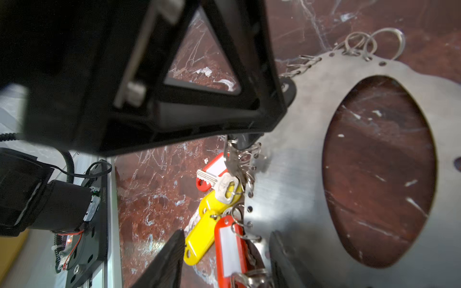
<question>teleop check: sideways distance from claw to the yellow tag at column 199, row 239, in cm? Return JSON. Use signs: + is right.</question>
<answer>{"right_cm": -2.0}</answer>
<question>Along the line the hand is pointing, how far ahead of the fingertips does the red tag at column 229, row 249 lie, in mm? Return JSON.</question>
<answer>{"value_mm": 11}</answer>
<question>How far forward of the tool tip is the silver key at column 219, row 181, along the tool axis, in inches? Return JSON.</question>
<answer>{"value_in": 2.5}</answer>
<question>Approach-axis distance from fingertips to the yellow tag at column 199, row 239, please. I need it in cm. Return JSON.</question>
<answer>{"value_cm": 3.0}</answer>
